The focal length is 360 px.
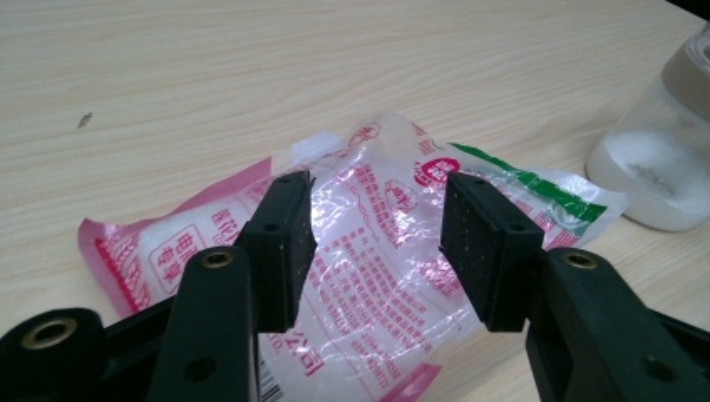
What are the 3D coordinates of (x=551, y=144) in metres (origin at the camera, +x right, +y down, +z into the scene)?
(0.151, -0.043, 0.278)

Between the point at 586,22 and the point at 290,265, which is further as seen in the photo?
the point at 586,22

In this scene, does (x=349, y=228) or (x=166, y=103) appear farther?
(x=166, y=103)

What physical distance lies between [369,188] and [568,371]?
0.121 meters

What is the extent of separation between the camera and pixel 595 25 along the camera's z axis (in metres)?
0.423

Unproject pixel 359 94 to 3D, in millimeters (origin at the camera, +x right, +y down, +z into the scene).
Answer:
(3, -85, 291)

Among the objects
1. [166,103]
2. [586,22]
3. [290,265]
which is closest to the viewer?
[290,265]

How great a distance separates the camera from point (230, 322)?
57 mm

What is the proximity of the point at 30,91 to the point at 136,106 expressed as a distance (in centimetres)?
7.5

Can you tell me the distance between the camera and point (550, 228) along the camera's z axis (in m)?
0.174

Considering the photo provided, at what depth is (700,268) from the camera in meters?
0.219

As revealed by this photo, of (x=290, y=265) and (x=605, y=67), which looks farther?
(x=605, y=67)

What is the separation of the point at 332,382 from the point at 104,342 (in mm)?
87

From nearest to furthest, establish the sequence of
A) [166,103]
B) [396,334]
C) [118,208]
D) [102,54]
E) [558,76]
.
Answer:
[396,334], [118,208], [166,103], [102,54], [558,76]

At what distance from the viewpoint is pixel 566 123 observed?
0.297 m

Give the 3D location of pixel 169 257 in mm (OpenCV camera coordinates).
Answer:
(-80, 24, 156)

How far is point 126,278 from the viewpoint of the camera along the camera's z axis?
16.5 centimetres

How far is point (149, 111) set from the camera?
0.256 metres

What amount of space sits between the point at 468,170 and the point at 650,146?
118 millimetres

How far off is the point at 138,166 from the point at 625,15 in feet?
1.844

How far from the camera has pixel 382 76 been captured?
1.021ft

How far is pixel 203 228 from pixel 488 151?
0.659ft

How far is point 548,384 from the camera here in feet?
0.217
